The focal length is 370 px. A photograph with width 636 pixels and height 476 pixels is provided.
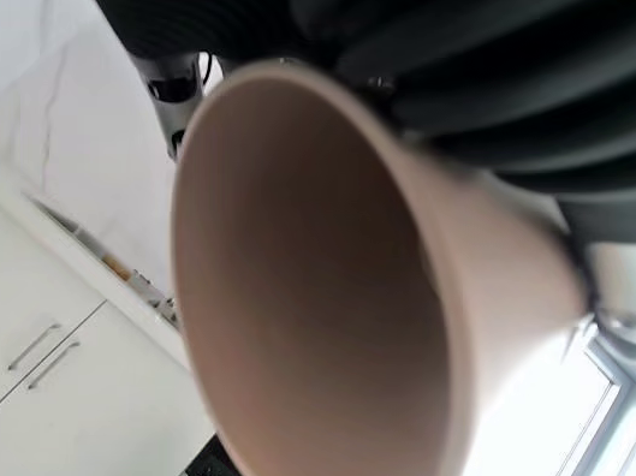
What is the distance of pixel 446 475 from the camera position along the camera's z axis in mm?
60

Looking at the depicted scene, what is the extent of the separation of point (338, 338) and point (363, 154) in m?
0.063

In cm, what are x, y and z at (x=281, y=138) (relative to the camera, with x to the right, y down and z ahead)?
(-1.0, -2.8, 10.7)

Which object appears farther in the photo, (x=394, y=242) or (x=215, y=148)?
(x=394, y=242)

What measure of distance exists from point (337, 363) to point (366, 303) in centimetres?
2.5

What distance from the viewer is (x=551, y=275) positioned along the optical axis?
0.076 metres

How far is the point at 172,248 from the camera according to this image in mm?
115

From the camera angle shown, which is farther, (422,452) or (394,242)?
(394,242)

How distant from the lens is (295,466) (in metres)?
0.095

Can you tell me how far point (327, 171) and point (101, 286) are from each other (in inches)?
42.11

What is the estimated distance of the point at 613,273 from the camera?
0.077 m

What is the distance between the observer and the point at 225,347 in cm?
11.7

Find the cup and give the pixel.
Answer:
(320, 302)

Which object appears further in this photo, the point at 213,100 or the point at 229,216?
the point at 229,216

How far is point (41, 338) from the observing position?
38.40 inches

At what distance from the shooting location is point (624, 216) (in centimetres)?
6.6

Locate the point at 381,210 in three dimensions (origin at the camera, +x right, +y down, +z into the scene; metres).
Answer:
(0.023, -0.010, 0.136)
